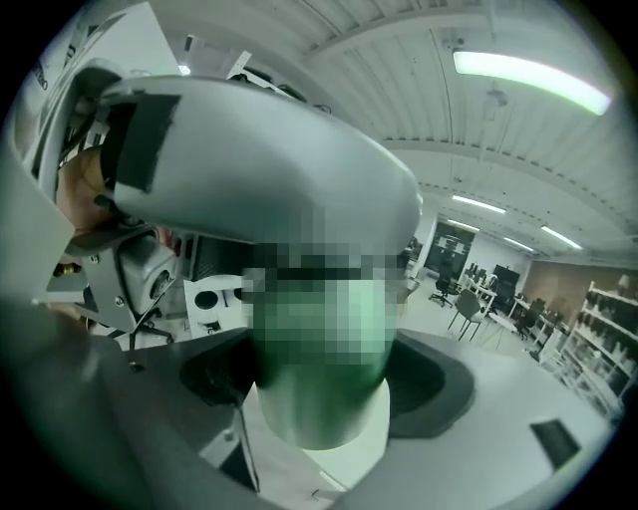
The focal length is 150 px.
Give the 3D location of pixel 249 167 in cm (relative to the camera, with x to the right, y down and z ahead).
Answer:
(-2.3, -2.9, 4.3)

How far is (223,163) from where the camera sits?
0.04 meters

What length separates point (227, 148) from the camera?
0.125 feet

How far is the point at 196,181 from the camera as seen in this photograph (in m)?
0.04

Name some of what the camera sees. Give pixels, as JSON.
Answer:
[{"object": "travel cup", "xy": [320, 425]}]

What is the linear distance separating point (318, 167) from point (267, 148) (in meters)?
0.02

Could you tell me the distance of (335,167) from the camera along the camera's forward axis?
52 millimetres

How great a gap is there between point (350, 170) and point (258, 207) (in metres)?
0.04

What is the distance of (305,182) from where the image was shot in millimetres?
51

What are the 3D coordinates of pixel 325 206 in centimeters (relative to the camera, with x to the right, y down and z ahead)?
(0.2, -1.9, 5.7)

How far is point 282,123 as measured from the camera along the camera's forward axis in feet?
0.13

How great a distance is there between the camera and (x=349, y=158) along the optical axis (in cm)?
5.3

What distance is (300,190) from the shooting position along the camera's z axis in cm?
5.1
